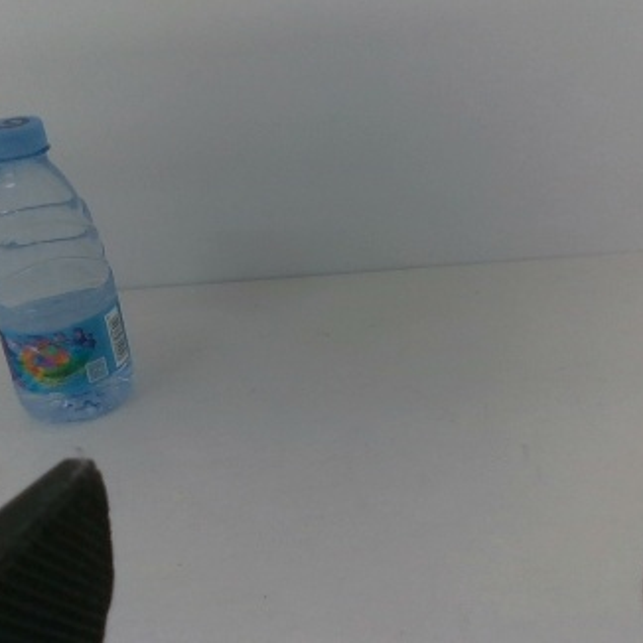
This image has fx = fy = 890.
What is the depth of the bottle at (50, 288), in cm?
48.4
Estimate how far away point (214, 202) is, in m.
0.64
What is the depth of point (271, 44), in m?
0.59
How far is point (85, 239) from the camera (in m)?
0.49
